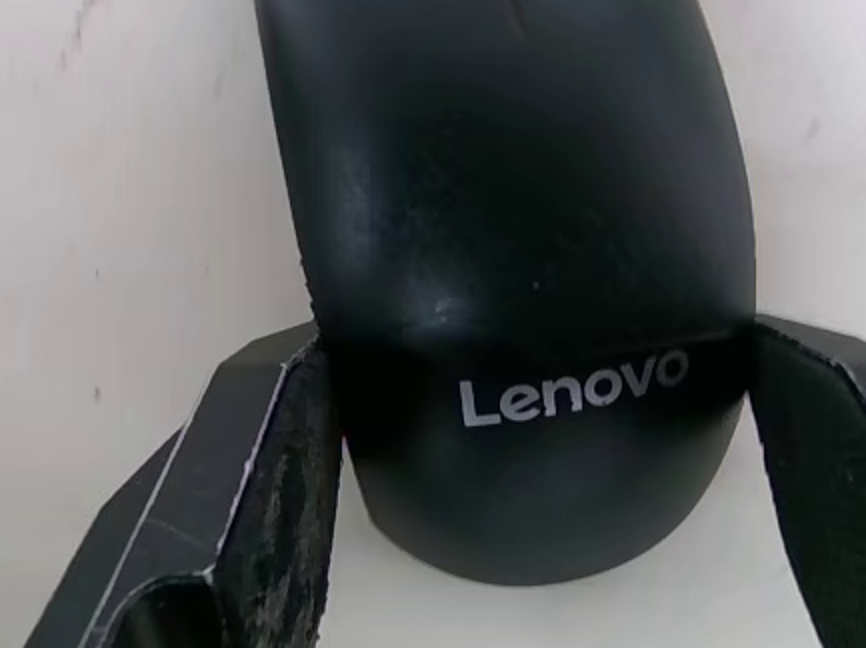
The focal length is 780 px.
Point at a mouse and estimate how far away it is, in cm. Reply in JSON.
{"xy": [513, 159], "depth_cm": 8.4}
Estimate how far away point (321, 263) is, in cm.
8.7
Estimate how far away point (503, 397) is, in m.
0.082
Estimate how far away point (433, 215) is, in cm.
8.3
